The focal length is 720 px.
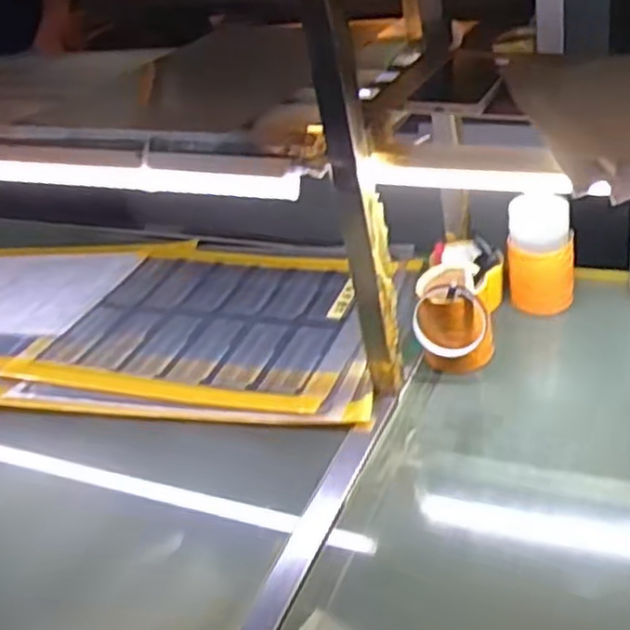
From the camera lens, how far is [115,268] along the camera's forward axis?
1071 millimetres

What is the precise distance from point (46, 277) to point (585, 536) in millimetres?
784

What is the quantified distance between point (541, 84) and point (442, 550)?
62.7 centimetres

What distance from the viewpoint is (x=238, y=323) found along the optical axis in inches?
36.79

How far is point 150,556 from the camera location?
709 mm

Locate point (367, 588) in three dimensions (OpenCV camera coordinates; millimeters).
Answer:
(49, 224, 620)

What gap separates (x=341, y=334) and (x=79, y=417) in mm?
305

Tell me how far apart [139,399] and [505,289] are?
450mm

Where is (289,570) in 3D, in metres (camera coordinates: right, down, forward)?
(-0.015, 0.213, 0.643)

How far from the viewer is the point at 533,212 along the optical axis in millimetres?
808

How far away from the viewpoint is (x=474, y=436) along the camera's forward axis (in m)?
0.739

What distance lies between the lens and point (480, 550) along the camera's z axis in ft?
2.042

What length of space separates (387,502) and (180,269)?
52.5cm

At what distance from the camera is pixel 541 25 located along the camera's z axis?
1.436 metres

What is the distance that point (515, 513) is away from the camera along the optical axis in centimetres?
64.3

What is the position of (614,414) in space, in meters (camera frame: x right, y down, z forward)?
(0.321, 0.105, 0.734)

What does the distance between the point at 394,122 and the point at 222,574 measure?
17.96 inches

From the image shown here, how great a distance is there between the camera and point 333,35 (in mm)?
590
